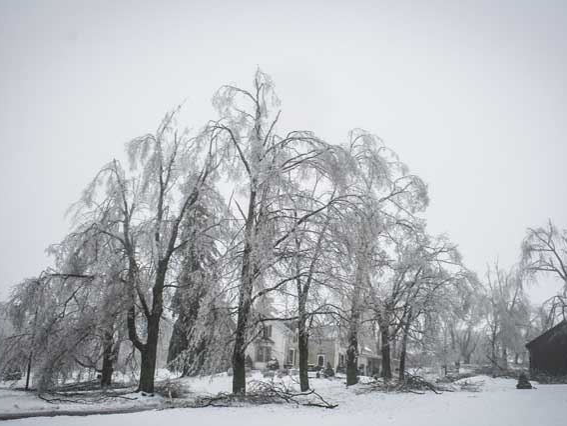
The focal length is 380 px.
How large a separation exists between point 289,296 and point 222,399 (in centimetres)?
400

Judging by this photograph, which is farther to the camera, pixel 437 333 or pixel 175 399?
pixel 437 333

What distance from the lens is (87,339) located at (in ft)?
47.9

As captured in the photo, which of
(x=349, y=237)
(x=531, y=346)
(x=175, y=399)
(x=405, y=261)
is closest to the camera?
(x=349, y=237)

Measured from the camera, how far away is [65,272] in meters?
15.7

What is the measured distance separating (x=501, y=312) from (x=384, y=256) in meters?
29.0

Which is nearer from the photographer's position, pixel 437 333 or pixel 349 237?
pixel 349 237

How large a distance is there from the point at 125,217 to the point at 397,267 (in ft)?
45.6

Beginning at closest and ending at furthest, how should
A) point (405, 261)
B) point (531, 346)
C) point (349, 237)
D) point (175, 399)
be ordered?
point (349, 237) < point (175, 399) < point (405, 261) < point (531, 346)

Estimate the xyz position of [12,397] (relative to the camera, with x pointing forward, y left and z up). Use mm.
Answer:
(14449, 10261, -6978)

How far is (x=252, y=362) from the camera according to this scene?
39275 mm

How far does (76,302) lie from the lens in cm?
1592

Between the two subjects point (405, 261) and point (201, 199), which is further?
point (405, 261)

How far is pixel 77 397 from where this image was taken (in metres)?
14.0

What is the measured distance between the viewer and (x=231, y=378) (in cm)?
2462

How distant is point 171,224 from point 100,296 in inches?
150

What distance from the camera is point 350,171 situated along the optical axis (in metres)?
12.5

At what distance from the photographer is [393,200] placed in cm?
1972

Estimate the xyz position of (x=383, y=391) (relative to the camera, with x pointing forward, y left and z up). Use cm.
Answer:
(1637, -438, -777)

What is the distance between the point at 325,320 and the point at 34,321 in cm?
1147

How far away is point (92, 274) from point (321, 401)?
1043 centimetres

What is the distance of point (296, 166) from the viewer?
42.7 feet

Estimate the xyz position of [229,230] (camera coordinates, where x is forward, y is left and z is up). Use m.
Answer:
(14.76, 2.12, -0.68)
